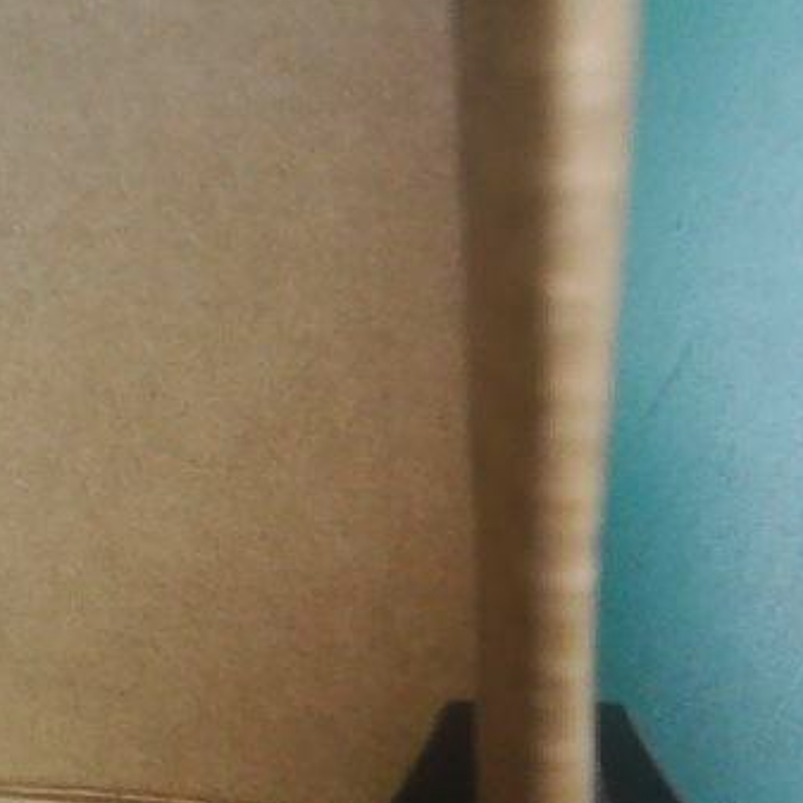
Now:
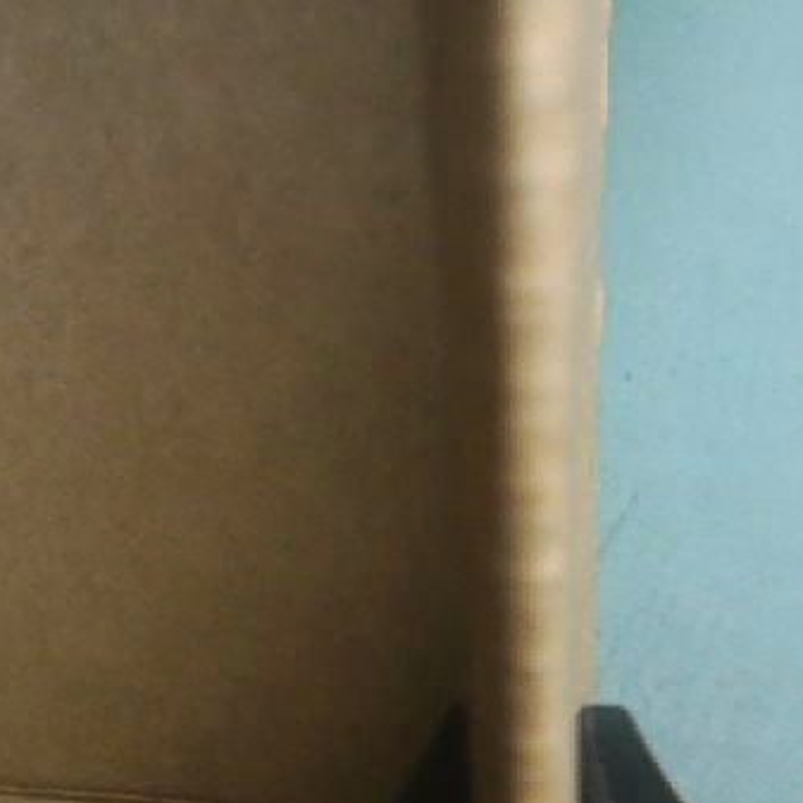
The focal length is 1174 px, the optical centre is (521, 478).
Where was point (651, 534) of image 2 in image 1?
[708, 383]
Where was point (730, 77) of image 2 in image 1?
out of view
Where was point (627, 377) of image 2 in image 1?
[679, 224]
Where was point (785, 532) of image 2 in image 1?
out of view
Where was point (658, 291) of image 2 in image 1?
[709, 130]
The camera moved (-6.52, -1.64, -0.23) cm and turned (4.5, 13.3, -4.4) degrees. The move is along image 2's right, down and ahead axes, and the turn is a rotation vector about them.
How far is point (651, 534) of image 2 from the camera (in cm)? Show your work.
Match in image 1: (708, 383)
Lens distortion: small
Without the rotation = (708, 383) rotated by (-4.5, -13.3, 4.4) degrees = (437, 480)
Shift in x = 437 − 651 = -214 px
Pixels from centre = 437 − 521 = -84 px
Depth = (focal length × move right − pixels from centre × move ahead) ÷ shift = (1174 × (-6.52) − (-84) × (-0.23)) ÷ (-214) = (-7654.48 − 19.32) ÷ (-214) = -7673.8 ÷ (-214) = 35.9 cm
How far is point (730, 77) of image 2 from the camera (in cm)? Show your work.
Match in image 1: out of view, so can't triangulate
Depth by eye ≈ 39.8 cm
